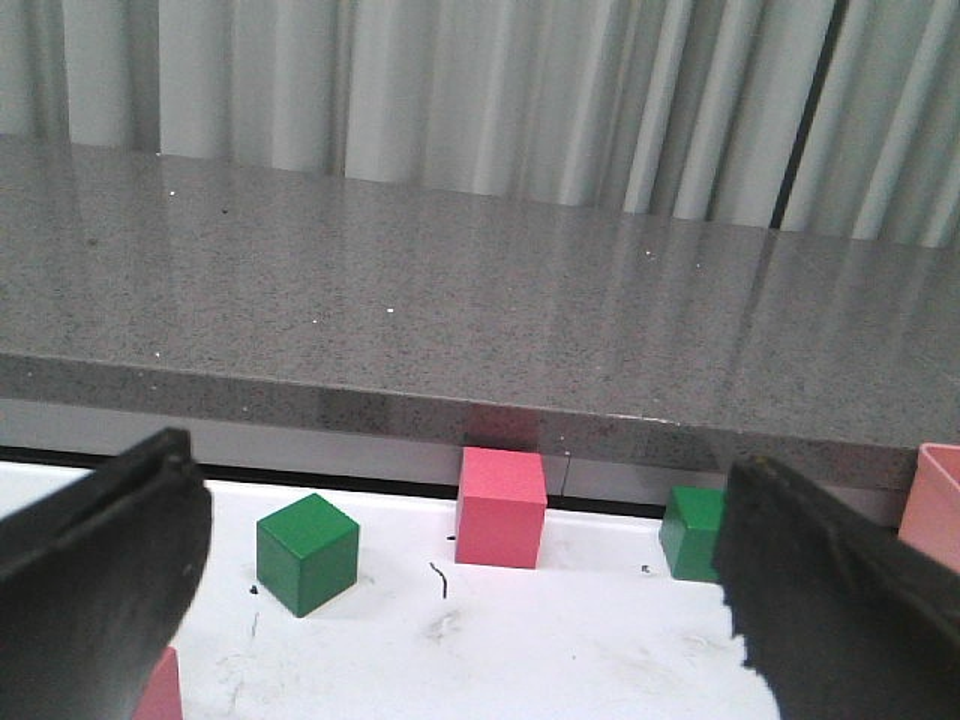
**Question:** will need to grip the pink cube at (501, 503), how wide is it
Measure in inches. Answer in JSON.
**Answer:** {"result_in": 2.4}

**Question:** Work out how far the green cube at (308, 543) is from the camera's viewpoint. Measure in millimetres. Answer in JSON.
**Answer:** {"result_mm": 461}

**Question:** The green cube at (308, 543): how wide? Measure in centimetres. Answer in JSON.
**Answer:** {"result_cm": 7.3}

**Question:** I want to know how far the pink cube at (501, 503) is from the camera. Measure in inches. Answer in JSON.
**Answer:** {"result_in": 19.9}

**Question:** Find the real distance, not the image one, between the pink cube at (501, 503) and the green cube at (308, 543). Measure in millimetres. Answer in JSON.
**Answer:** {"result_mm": 131}

